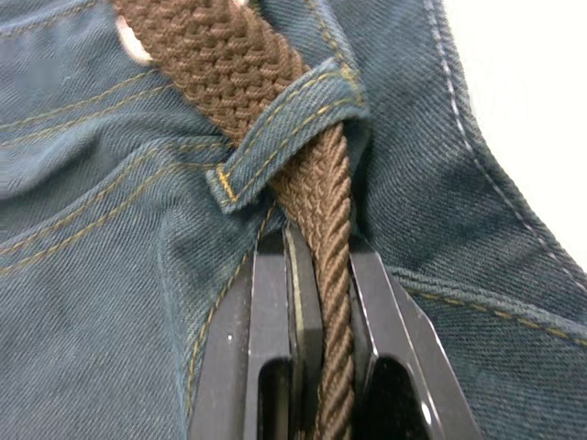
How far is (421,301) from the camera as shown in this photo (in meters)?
0.083

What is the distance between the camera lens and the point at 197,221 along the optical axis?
0.088 m

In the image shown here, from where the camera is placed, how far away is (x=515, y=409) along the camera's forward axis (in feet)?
0.236

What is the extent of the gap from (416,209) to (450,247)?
1.2 cm

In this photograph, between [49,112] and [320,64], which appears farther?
[49,112]

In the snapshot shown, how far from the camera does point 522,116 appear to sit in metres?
0.085

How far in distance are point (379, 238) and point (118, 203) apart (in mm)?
71

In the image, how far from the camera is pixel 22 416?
89 mm

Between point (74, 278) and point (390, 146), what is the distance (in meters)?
0.091

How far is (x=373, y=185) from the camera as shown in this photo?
0.089 m

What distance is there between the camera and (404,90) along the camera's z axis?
0.271 feet

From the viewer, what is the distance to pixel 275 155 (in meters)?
0.077

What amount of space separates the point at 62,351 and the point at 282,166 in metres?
0.077

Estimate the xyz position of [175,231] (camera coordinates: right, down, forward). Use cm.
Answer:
(-2.9, 0.3, 9.0)

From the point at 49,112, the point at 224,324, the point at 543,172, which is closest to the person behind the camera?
the point at 224,324

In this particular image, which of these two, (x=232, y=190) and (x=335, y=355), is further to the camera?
(x=232, y=190)

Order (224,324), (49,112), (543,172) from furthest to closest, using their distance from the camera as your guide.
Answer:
(49,112)
(543,172)
(224,324)

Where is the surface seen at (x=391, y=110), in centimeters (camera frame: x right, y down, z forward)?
(2.4, -2.5, 8.3)

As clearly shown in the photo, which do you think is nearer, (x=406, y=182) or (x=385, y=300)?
(x=385, y=300)

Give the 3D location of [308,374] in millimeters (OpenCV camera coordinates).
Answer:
(3, 27, 61)

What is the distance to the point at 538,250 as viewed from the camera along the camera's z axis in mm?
75

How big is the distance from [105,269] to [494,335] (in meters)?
0.098
